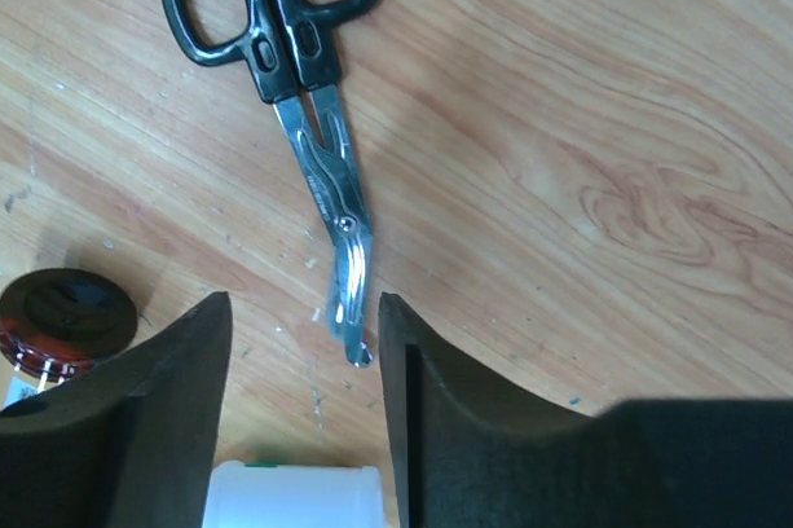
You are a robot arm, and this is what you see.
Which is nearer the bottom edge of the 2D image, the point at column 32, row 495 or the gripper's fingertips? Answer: The point at column 32, row 495 is nearer the bottom of the 2D image than the gripper's fingertips.
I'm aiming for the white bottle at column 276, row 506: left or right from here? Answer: In the photo, the white bottle at column 276, row 506 is found to the left of the gripper.
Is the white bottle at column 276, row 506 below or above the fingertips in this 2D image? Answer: In the 2D image, the white bottle at column 276, row 506 is below the fingertips.
